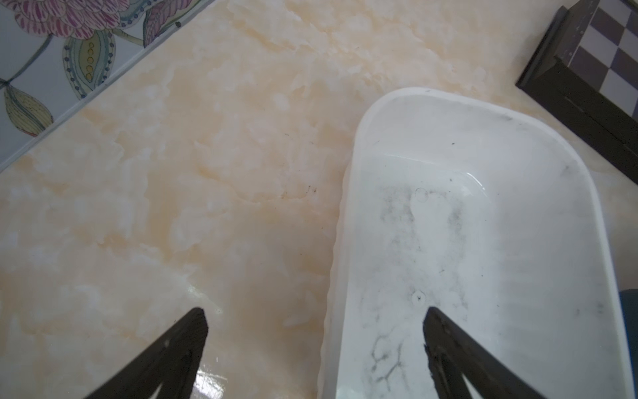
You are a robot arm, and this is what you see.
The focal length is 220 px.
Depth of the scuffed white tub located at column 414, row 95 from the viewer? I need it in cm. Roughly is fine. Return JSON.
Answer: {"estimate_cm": 14}
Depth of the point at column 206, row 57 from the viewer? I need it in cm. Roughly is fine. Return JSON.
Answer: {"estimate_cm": 20}
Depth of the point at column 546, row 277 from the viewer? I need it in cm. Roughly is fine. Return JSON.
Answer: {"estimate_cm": 16}
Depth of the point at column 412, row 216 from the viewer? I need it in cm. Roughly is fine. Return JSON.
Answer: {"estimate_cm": 19}
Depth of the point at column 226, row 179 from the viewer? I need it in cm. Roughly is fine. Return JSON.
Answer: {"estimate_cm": 17}
